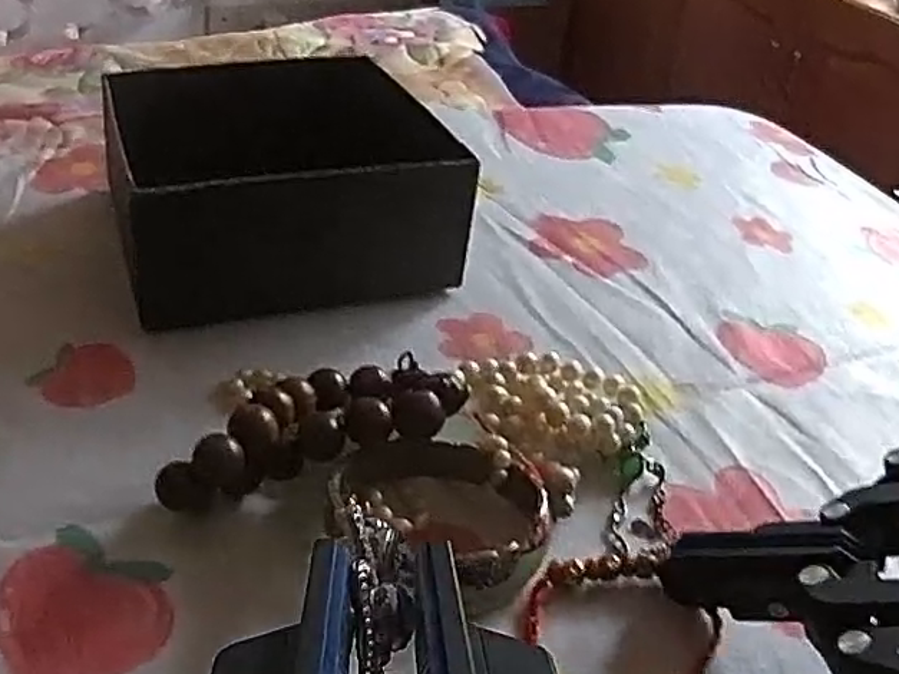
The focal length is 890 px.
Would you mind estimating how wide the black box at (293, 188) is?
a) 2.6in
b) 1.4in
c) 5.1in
c
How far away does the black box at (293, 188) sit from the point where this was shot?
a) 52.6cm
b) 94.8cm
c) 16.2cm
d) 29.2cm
d
